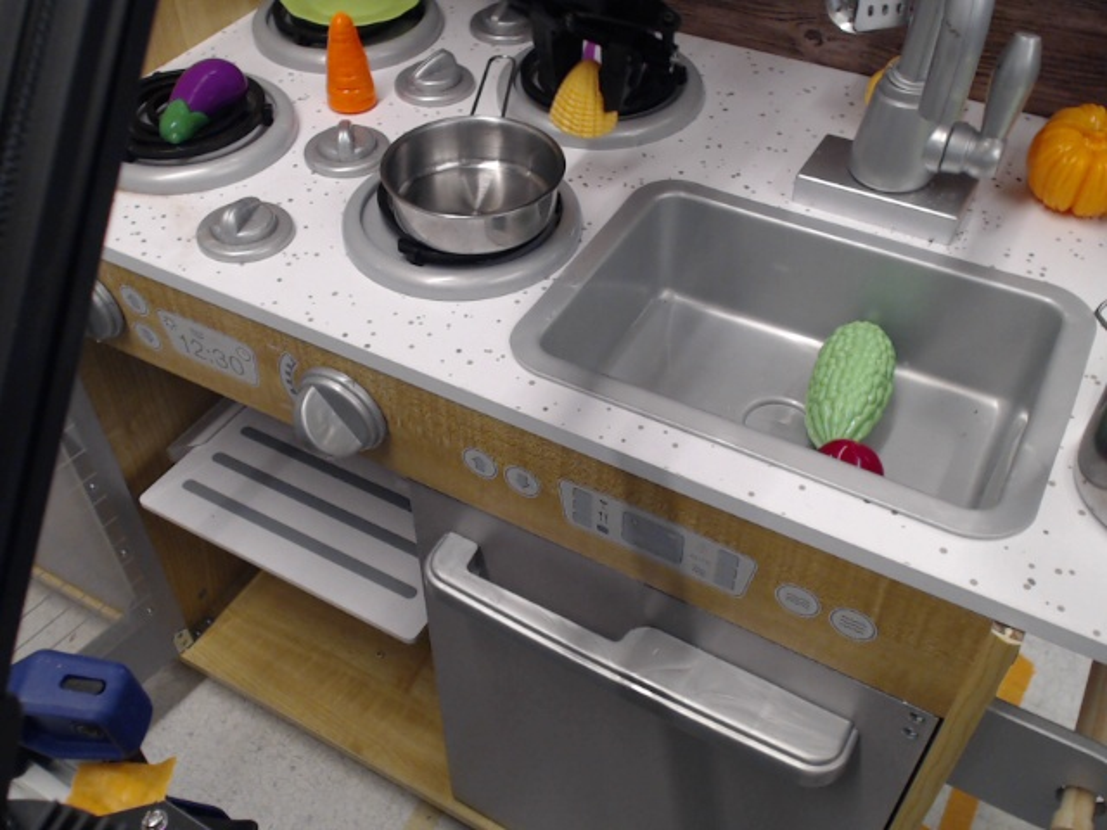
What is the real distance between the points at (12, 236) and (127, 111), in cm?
3.6
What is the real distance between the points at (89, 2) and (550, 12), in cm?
39.9
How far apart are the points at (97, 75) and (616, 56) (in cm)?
38.8
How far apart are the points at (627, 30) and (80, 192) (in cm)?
39.8
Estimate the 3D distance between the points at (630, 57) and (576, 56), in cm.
6.6
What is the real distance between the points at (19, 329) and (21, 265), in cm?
1.2
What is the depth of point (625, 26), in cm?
55.2
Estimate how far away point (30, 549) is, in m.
0.219
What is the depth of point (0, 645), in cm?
21.7
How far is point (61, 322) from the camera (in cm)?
21.4
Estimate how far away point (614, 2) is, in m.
0.546
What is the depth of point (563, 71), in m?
0.602
